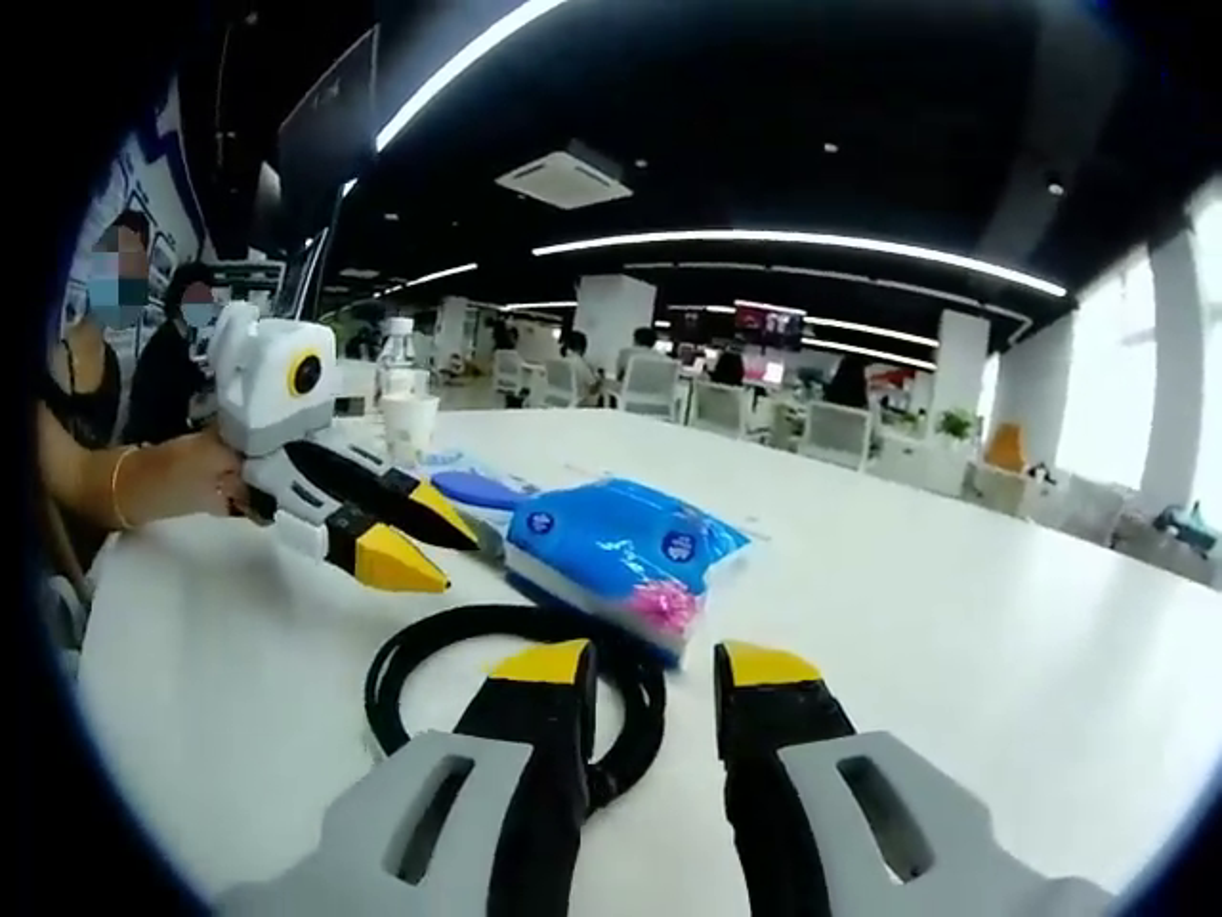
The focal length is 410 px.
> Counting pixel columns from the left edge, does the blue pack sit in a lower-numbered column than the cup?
no
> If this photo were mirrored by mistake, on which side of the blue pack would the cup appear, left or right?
right
